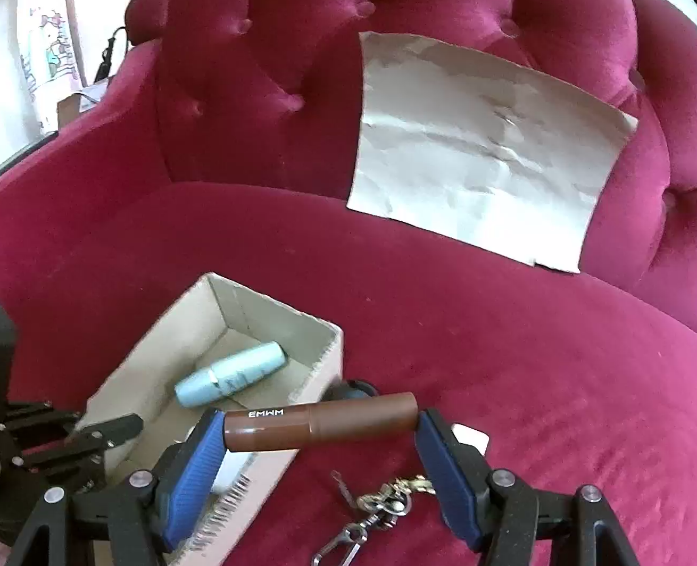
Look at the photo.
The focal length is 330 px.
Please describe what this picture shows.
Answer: A black gripper with blue pads holds a brown tube above a red tufted sofa, on which there are an open box containing a light blue tube, a bunch of metal clips and a creased sheet of paper.
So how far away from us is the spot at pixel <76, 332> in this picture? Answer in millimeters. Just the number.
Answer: 276
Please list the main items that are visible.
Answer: Sofa, paper, open box, two tubes, metal clips, gripper
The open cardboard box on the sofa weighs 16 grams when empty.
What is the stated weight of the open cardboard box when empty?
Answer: The stated weight of the empty box is 16 grams.
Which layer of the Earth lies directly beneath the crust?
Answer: The mantle
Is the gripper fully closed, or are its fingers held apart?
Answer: The fingers are held apart, gripping an object between them.
